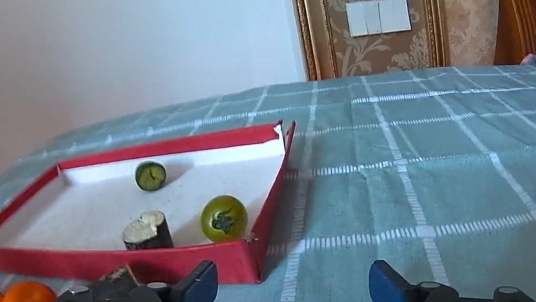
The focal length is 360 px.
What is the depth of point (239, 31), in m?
0.853
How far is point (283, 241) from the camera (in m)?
0.242
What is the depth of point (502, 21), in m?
0.861
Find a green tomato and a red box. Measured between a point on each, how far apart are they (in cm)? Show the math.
Green tomato: at (224, 216), depth ~ 23.2 cm
Red box: at (83, 198), depth ~ 35.6 cm
Difference in the image plane ~ 19.4 cm
Depth difference = 35.6 - 23.2 = 12.4 cm
Straight-line distance = sqrt(difference in the image plane**2 + depth difference**2) = sqrt(19.4**2 + 12.4**2) = 23.0 cm
